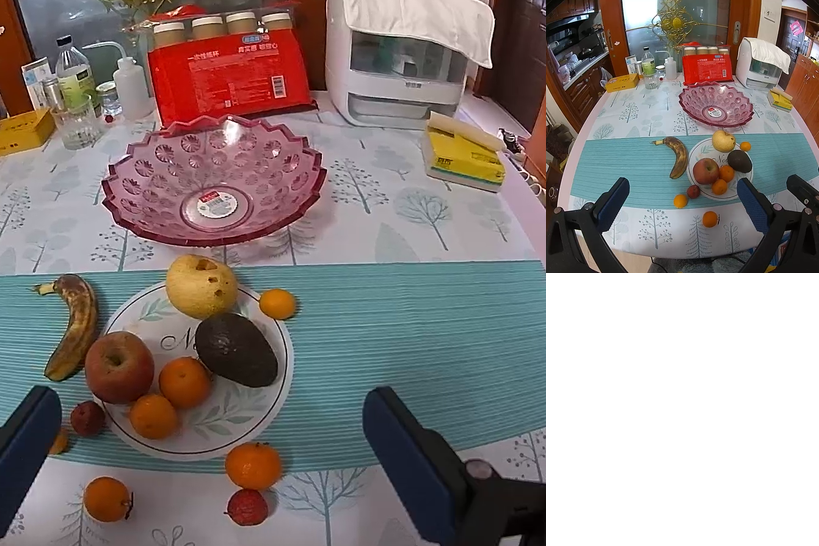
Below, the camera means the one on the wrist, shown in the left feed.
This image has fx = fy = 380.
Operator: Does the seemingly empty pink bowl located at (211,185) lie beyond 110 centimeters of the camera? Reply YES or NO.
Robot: NO
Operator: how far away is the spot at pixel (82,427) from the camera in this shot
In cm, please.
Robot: It's 27.9 centimeters away.
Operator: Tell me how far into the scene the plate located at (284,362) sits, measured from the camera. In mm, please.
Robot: The plate located at (284,362) sits about 356 millimeters away.
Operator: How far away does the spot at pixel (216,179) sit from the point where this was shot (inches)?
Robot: It's roughly 20.8 inches from the lens.
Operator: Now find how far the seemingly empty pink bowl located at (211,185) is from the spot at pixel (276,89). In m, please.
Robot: Around 0.253 meters.
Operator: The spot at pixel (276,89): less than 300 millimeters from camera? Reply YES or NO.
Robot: NO
